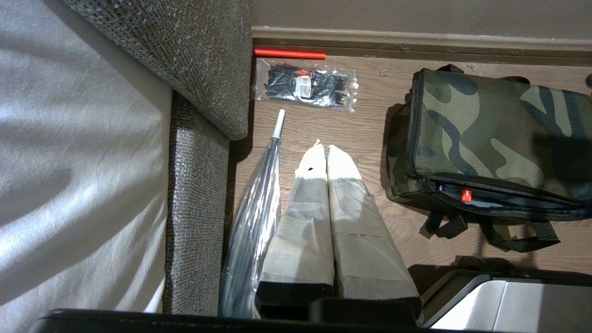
Of the two, point column 147, row 285 and point column 331, row 39, which is closest to the camera?
point column 147, row 285
Which is closest to the camera between point column 74, row 223 and point column 244, row 103?
point column 74, row 223
Length of the straight line joining point column 584, row 309 and point column 147, row 285 in centimeters?
50.9 centimetres
How far does point column 67, row 216 lie from the point of view of this shot in centimeters?
18.3 centimetres
Say the depth of point column 90, row 49. (Unit: centimeters)
19.9 centimetres
Along the viewing direction, how far away is point column 584, row 309 in centimeters?
37.0 centimetres
Roughly how far is point column 244, row 103 from point column 331, row 39 in the actual scene in centimeters?
28.4 centimetres
